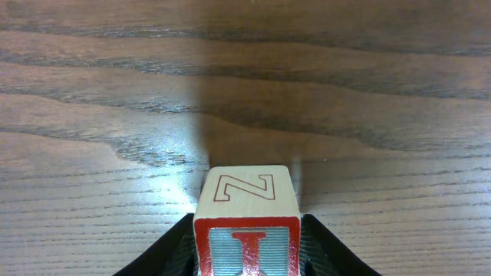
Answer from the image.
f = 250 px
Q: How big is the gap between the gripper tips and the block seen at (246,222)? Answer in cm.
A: 3cm
